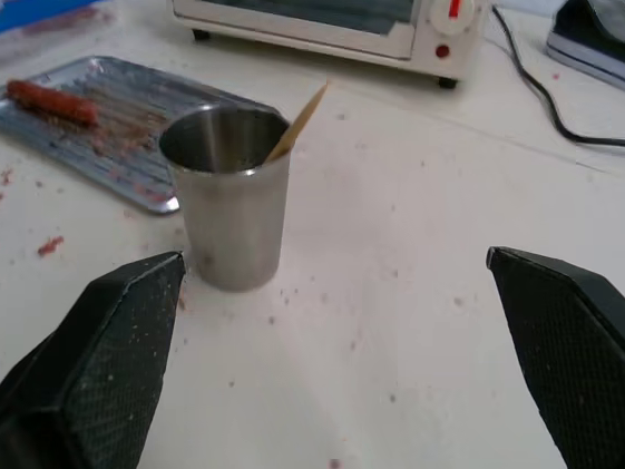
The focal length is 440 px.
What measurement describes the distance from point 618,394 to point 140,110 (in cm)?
39.6

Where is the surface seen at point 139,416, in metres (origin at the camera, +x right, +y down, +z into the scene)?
(-0.030, 0.031, 0.076)

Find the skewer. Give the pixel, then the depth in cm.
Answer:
(301, 121), 20.7 cm

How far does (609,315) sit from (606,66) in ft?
1.793

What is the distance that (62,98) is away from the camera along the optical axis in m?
0.357

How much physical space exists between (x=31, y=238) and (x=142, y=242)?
0.066m

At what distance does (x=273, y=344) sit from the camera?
21.7 centimetres

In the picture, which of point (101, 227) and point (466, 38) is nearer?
point (101, 227)

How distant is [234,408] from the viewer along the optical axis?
19.3 centimetres

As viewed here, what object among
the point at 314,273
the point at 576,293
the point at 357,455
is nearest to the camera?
the point at 576,293

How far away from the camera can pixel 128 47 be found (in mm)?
504

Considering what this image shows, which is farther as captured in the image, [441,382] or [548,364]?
[441,382]

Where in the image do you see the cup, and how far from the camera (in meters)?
(227,199), 0.195 meters

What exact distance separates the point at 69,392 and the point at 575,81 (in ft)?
1.838

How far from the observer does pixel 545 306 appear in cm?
8.0

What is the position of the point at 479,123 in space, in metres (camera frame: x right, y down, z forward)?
(0.150, -0.100, 0.390)

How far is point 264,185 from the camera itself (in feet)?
0.647

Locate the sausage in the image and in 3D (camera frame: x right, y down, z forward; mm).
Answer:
(51, 101), at (-213, -108, 358)

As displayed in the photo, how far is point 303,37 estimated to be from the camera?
450 millimetres

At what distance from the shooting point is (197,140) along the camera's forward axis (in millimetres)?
223
